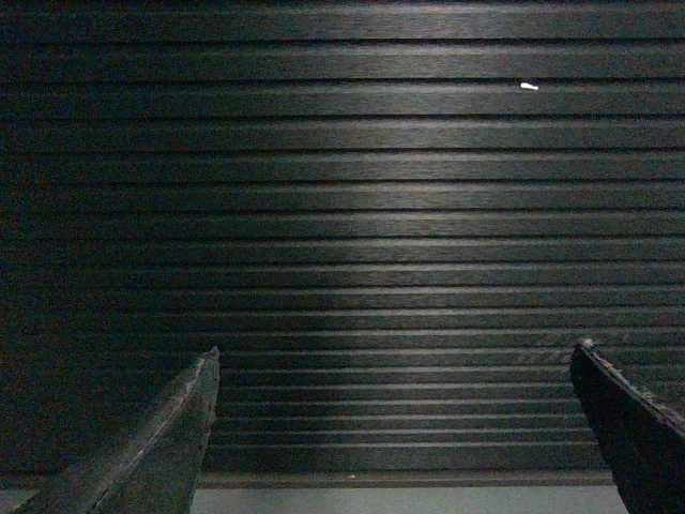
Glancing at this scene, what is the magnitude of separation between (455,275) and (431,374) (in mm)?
108

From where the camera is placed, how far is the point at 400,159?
0.942ft

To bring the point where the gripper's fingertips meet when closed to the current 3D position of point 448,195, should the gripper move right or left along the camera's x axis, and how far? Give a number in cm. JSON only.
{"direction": "right", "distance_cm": 6.0}

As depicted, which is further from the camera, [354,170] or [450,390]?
[450,390]

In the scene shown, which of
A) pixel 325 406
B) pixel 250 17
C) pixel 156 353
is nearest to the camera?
pixel 250 17

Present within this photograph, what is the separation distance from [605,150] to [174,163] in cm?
29.1

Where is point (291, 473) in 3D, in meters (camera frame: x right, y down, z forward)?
(-0.064, 0.226, 0.463)

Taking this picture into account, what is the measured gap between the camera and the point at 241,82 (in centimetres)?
26.9

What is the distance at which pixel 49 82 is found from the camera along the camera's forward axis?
0.265 m

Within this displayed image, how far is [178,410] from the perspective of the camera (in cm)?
7.9

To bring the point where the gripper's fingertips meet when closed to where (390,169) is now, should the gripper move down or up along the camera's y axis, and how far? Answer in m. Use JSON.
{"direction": "up", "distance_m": 0.088}

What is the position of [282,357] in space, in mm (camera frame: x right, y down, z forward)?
(-61, 81, 380)

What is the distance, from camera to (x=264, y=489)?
46.2 cm

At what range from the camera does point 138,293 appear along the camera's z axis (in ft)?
1.114

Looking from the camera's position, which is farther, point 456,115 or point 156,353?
point 156,353

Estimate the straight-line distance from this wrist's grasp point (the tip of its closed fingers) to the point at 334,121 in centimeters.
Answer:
21.3

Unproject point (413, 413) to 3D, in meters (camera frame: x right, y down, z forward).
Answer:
(0.062, 0.145, 0.420)

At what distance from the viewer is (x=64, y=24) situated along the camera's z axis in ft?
0.822

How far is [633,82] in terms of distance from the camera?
0.268 metres

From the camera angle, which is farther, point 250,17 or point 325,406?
point 325,406

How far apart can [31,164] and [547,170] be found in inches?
13.81

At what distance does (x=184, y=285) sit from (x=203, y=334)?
49mm

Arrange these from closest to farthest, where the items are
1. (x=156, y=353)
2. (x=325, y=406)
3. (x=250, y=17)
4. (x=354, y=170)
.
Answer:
1. (x=250, y=17)
2. (x=354, y=170)
3. (x=156, y=353)
4. (x=325, y=406)

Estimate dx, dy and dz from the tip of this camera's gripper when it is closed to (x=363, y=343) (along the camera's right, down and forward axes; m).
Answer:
(0.002, 0.044, 0.272)

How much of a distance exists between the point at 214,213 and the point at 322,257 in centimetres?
8.5

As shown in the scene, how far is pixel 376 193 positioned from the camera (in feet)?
0.984
